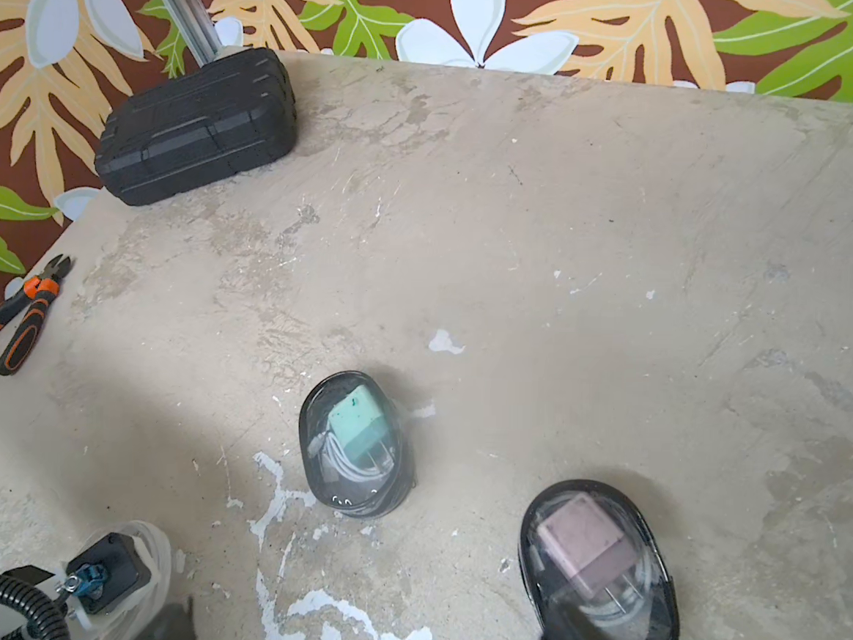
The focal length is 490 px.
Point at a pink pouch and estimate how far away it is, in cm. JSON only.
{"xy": [653, 636], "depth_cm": 26.6}
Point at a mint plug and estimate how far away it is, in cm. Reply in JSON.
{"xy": [355, 422], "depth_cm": 37.6}
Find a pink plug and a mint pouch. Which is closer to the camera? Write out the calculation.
Pink plug: pixel (581, 548), depth ≈ 29.1 cm
Mint pouch: pixel (371, 507), depth ≈ 34.8 cm
Depths: 29.1 < 34.8
Closer to the camera: pink plug
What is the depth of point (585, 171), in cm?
46.2
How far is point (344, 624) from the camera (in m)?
0.34
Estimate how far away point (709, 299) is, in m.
0.37
